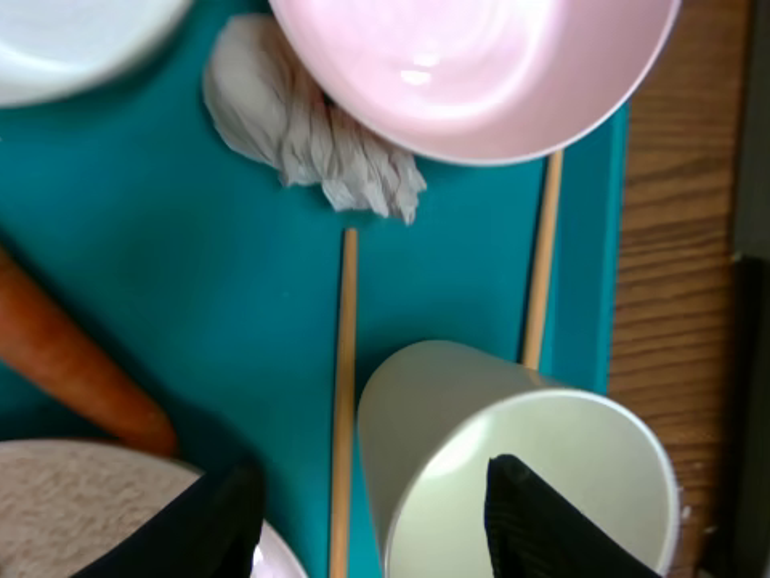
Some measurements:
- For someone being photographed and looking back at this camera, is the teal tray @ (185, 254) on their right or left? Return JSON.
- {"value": "right"}
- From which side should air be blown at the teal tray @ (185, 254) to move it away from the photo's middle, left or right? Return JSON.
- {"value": "right"}
